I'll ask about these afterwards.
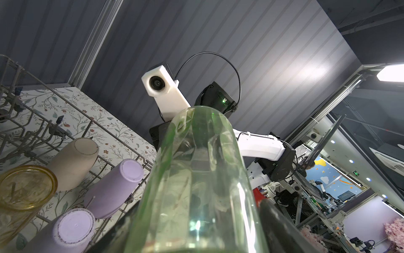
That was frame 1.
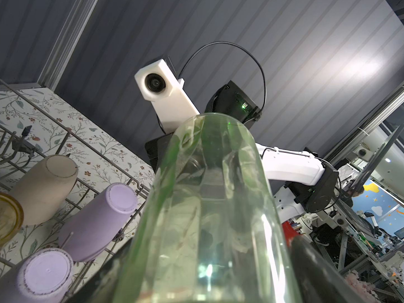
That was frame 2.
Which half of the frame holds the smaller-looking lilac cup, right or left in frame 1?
left

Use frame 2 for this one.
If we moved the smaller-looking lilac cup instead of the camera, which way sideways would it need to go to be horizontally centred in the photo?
right

